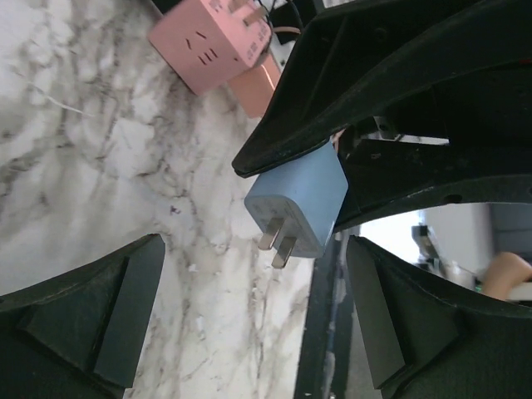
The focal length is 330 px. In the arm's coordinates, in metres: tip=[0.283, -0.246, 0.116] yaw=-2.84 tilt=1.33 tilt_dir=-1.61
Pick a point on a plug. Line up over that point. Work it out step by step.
Plug: pixel (294, 199)
Where the gripper would land: (254, 244)
Gap right in the picture ≈ -0.014 m (measured in the arm's xy plane; from this camera angle, the point appears right of the landing spot)
Gap up in the picture ≈ 0.012 m
Picture right, in the arm's axes = (cos(yaw), sin(yaw)) = (cos(-2.84), sin(-2.84)) = (-0.955, -0.297)
Picture up, in the arm's axes = (-sin(yaw), cos(yaw)) = (0.297, -0.955)
Move = gap right × picture right + gap up × picture up = -0.014 × (-0.955, -0.297) + 0.012 × (0.297, -0.955) = (0.017, -0.007) m
Goal = tip + move = (0.283, -0.246) + (0.017, -0.007) = (0.300, -0.253) m
Distance to move = √(0.017² + (-0.007)²) = 0.018 m
Lined up before the move (within 0.02 m)? 0.018 < 0.02, so yes
